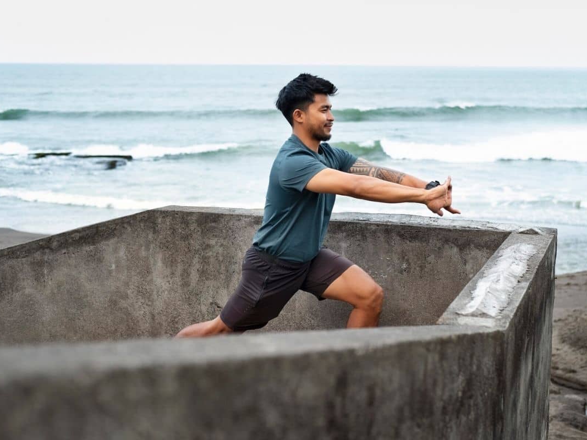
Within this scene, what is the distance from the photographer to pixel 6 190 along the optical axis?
1970 cm

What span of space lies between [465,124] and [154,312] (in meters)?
31.0

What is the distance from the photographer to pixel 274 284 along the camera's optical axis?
3829 millimetres

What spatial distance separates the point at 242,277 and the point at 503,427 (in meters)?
1.71

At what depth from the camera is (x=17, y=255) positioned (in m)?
4.51

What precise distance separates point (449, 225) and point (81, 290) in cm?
227

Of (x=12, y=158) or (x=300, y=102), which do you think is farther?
(x=12, y=158)

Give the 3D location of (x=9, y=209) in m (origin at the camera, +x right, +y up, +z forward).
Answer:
(-6.23, 0.22, 16.81)

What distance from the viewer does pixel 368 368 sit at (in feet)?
6.36

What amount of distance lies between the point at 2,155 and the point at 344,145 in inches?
479

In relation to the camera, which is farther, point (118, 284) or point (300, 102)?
point (118, 284)

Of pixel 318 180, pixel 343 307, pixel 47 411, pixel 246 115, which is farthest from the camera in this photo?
pixel 246 115

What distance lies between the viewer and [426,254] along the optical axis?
433cm

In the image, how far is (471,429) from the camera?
2.37 m

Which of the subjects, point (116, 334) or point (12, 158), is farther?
point (12, 158)

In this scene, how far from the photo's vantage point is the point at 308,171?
353cm

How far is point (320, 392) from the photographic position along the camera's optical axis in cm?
181

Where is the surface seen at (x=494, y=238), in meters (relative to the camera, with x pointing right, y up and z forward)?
(1.11, -0.10, 4.16)

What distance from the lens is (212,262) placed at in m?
4.73

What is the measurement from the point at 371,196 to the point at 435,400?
4.51 ft

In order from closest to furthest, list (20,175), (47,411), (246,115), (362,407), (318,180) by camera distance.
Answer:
(47,411) < (362,407) < (318,180) < (20,175) < (246,115)

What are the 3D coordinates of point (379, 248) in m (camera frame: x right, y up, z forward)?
(0.50, -0.17, 4.43)

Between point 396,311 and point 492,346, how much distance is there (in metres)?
2.06
